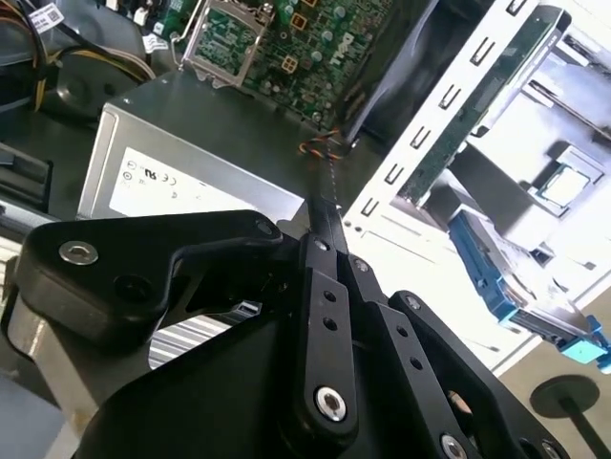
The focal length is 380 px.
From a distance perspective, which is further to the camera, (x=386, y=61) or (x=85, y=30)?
(x=85, y=30)

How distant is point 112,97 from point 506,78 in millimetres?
324

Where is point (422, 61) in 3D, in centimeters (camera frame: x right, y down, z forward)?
(5.7, -8.1, 18.2)

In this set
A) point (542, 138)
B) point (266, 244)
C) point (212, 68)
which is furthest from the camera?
point (542, 138)

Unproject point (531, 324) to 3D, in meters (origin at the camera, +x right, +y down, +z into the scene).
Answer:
(0.166, 0.070, 0.275)

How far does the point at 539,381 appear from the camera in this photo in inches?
71.04

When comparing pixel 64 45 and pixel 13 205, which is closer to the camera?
pixel 13 205

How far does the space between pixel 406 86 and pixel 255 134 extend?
0.115 metres

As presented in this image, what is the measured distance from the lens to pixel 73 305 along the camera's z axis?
2.54 inches

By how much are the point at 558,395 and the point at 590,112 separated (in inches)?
80.34

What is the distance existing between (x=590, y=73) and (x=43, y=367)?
0.416 metres

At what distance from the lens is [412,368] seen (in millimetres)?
79

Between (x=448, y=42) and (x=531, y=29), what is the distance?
0.121m

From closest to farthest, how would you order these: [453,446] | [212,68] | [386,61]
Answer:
[453,446], [386,61], [212,68]

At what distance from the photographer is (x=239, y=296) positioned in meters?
0.108

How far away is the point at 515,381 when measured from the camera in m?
1.799

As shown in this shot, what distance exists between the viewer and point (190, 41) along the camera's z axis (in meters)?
0.286

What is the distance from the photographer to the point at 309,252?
0.364 ft

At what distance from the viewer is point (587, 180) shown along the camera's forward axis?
1.181 ft

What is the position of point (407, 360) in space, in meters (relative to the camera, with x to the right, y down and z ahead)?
(0.022, 0.028, 0.081)

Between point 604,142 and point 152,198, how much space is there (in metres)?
0.391

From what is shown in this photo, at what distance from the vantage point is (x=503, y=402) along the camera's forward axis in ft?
0.277

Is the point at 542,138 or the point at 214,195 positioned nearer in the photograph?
the point at 214,195
